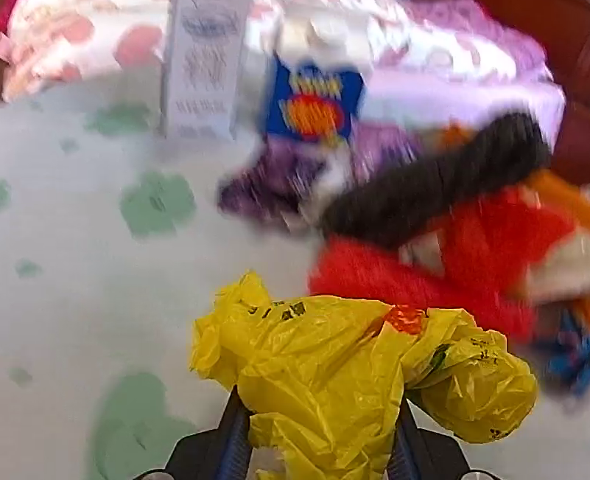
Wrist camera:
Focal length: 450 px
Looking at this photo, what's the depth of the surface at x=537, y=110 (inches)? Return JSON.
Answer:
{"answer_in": 61.7}
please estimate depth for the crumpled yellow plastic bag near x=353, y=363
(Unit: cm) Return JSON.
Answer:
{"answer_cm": 10.5}
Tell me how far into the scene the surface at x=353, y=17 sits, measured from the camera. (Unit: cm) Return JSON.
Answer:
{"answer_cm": 32.4}
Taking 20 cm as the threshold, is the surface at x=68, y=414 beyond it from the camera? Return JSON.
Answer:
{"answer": false}
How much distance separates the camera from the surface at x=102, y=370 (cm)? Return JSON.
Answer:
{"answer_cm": 16.5}
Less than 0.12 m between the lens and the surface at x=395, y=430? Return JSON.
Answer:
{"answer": true}
